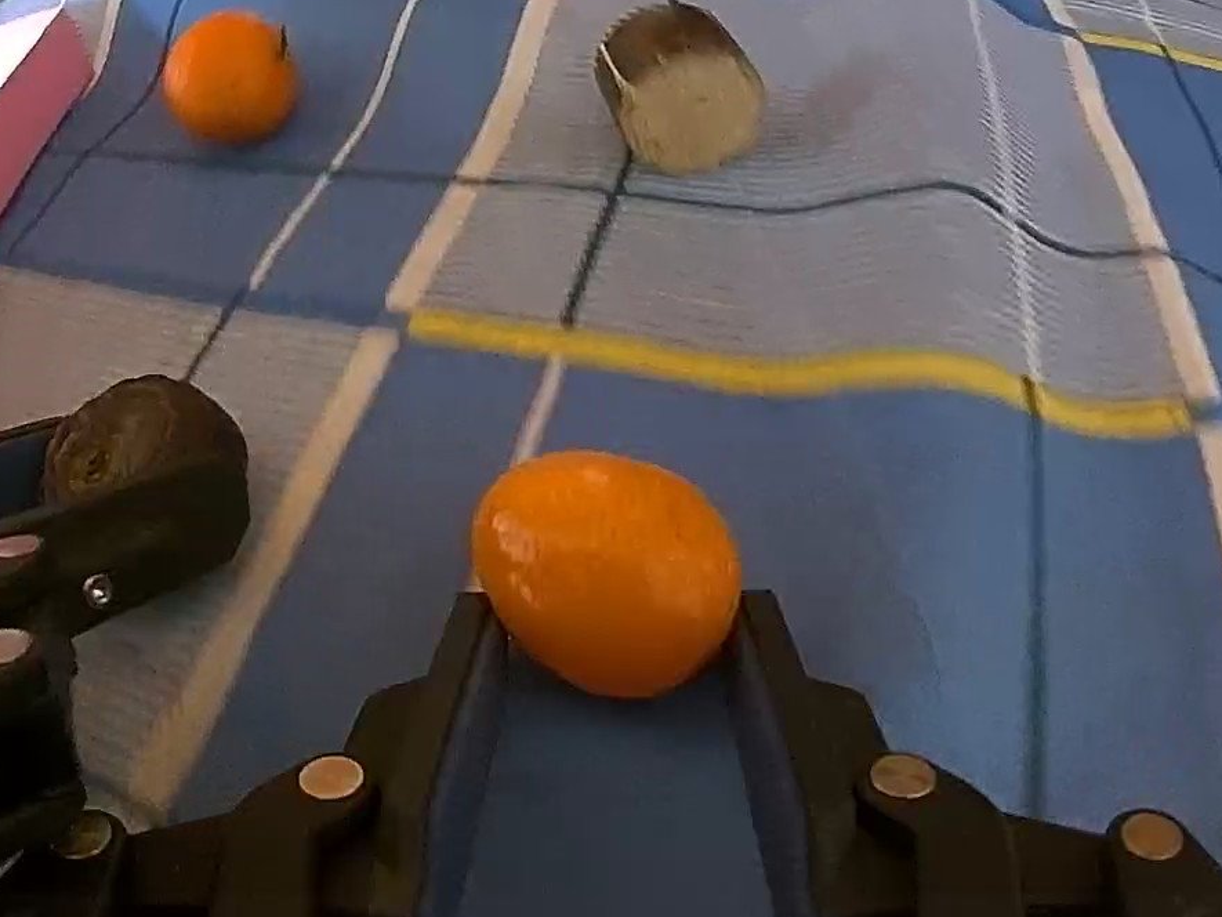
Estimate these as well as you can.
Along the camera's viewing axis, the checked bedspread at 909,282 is 16 cm out.
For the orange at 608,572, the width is 4 cm.
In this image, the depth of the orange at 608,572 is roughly 10 cm.
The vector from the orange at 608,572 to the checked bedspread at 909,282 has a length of 9 cm.
